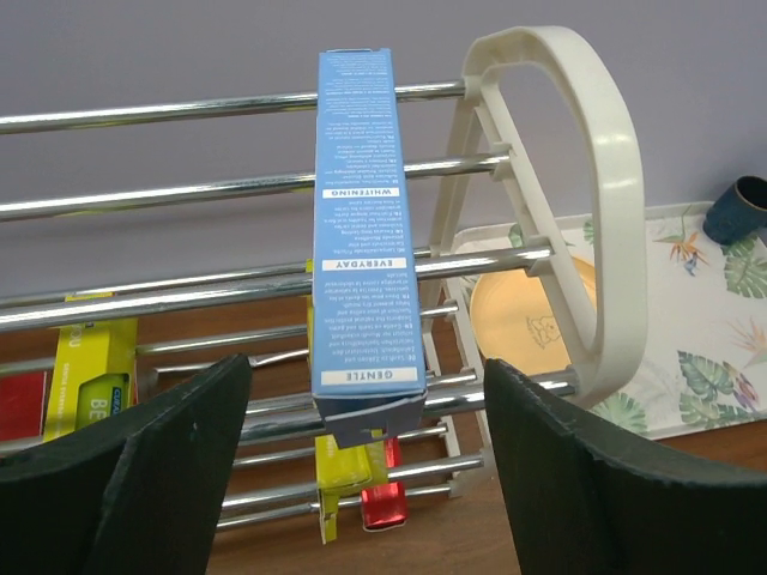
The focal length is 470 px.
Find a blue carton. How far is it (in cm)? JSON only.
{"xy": [368, 370], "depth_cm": 13.2}
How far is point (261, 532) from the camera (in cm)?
45.4
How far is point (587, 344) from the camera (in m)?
0.17
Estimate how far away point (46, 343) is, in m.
0.54
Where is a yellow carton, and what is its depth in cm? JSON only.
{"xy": [94, 368], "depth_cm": 29.5}
